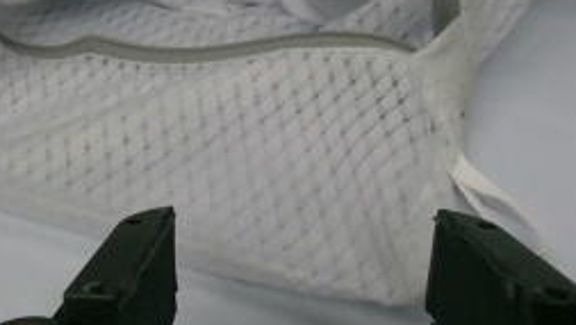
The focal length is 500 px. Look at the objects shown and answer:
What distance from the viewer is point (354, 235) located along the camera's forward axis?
13.8 centimetres

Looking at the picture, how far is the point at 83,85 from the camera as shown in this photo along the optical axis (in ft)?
0.611

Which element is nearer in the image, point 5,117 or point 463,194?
point 463,194

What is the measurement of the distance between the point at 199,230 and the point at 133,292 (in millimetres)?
74

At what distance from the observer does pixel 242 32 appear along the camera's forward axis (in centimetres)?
19.9

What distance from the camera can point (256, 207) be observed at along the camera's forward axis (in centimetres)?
15.0

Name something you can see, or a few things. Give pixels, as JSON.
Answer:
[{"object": "mesh bag", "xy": [249, 148]}]

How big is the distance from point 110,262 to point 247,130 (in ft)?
0.318

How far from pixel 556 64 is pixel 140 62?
6.08 inches

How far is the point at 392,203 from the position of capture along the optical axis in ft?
0.467

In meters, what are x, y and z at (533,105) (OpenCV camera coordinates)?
(0.084, -0.019, 0.177)

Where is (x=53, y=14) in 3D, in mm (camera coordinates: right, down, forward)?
(-101, -63, 212)

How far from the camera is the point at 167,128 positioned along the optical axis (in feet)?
0.556

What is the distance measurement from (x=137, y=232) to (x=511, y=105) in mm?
141

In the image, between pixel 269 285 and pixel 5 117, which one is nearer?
pixel 269 285

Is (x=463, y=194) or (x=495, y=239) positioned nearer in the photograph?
(x=495, y=239)

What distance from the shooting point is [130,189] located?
0.157 metres

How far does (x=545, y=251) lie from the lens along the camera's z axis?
14.2 centimetres
